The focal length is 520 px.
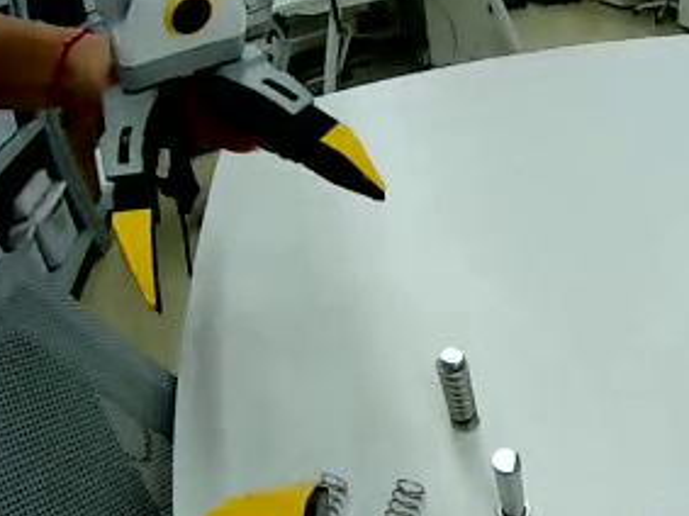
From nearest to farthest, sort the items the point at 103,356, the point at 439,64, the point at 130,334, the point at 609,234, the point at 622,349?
the point at 622,349
the point at 103,356
the point at 609,234
the point at 130,334
the point at 439,64

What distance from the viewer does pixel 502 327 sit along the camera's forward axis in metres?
0.327

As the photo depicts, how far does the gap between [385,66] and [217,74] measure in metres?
3.028

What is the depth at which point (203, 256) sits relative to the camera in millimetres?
501

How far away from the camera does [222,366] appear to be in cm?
37.4

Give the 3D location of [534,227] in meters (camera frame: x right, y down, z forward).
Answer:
(0.156, -0.025, 0.401)

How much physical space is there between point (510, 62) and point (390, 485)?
0.706 metres

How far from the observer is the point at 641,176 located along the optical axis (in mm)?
422

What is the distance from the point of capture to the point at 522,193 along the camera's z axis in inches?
17.55

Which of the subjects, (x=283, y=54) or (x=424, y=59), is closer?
(x=283, y=54)

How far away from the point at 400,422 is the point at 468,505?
0.068 meters

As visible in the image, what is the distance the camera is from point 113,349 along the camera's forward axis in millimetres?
346

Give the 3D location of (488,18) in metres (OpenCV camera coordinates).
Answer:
(0.770, -1.431, 2.722)

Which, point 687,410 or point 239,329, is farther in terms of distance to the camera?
point 239,329

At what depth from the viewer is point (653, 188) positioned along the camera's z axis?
402mm

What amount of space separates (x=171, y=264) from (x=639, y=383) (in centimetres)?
197.3

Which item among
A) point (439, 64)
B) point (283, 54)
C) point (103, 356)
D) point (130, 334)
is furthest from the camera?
point (439, 64)

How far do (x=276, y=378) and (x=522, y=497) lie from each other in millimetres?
191

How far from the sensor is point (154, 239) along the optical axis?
0.233m

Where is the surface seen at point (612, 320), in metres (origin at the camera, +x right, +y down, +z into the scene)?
(0.175, 0.043, 0.304)

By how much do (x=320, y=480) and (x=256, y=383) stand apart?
0.094m

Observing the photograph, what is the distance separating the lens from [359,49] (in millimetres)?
3462

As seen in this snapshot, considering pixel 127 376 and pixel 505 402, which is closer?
pixel 505 402
